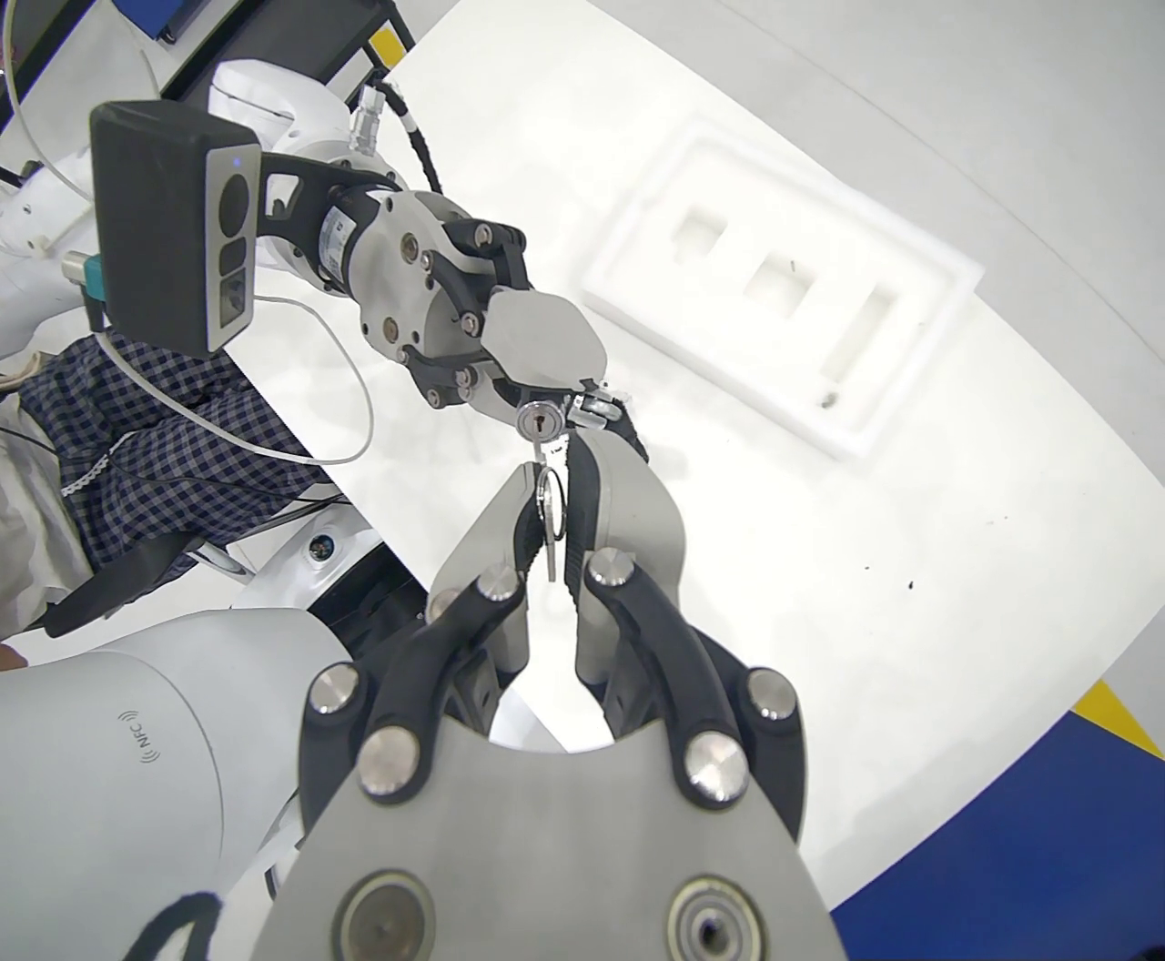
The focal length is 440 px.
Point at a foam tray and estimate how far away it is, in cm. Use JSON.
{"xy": [909, 274], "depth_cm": 38.3}
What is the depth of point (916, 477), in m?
0.399
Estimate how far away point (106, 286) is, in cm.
12.0
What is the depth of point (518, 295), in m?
0.170
